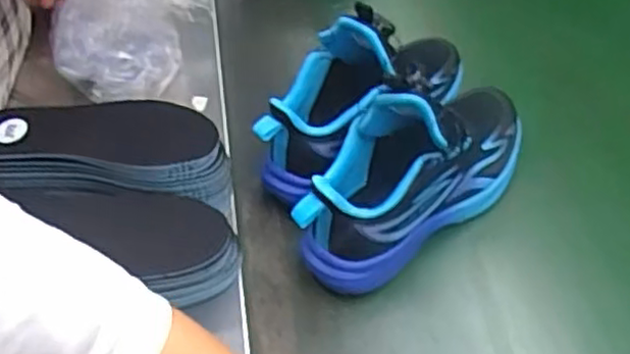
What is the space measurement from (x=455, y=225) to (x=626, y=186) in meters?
0.18

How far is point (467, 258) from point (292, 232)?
0.16m

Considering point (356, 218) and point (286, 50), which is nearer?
point (356, 218)

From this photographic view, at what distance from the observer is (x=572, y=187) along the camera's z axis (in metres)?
0.68

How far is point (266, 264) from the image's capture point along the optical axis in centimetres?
63.8

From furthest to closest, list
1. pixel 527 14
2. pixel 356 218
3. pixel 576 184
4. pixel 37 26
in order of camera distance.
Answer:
pixel 527 14 → pixel 37 26 → pixel 576 184 → pixel 356 218

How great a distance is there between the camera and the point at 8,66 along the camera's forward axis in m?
0.71

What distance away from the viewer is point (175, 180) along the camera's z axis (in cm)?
59.3

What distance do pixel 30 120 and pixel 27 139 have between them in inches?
0.78

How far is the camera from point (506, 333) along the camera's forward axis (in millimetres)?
585

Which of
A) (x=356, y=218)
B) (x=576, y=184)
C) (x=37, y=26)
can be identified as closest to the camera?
(x=356, y=218)

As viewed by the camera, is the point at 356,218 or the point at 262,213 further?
the point at 262,213

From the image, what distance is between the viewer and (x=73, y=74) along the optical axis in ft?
2.40

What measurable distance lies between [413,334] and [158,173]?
0.809 ft

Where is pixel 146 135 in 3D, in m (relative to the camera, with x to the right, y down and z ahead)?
(-0.143, -0.035, 0.604)

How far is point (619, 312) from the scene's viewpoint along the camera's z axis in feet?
1.95

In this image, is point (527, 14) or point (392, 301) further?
point (527, 14)

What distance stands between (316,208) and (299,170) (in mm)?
99

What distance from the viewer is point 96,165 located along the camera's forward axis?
60.0 cm

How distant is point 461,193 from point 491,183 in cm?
3.9

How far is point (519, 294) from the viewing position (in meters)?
0.61

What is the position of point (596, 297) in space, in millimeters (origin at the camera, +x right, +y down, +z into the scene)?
(236, 101, 606)

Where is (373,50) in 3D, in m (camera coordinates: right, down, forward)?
(0.052, -0.113, 0.639)
